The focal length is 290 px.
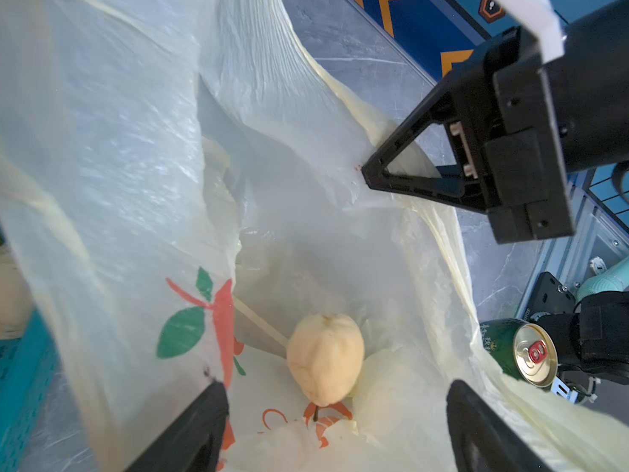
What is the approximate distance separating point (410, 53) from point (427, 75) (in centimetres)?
9.4

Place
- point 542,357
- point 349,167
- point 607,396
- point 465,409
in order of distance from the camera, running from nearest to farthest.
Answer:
1. point 465,409
2. point 349,167
3. point 542,357
4. point 607,396

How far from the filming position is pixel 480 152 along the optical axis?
13.3cm

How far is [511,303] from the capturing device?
40.8cm

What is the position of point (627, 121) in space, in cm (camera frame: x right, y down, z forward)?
(12.1, -4.1, 9.9)

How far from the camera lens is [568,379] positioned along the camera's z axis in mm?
382

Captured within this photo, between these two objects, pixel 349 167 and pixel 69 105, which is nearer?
pixel 69 105

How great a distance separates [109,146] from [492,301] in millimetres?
463

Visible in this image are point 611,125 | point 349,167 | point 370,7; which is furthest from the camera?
point 370,7

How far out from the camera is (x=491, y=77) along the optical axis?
11.6cm

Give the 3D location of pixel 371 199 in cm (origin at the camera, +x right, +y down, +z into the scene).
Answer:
(4.3, -2.6, 21.0)

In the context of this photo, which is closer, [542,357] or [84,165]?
[84,165]

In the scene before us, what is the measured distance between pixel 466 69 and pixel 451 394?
0.13 meters

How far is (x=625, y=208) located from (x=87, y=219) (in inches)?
29.73

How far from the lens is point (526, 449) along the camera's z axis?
0.201ft

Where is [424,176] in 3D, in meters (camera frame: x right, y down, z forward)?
(0.070, -0.036, 0.175)

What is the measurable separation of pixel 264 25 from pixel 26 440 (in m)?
0.32

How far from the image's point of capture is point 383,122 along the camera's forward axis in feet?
0.59

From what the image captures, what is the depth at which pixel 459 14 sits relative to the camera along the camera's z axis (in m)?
0.47

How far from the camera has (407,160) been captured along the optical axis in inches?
6.98

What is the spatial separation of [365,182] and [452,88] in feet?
0.27

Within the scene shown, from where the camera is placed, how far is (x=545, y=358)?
30.3 centimetres

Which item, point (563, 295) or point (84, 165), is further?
point (563, 295)
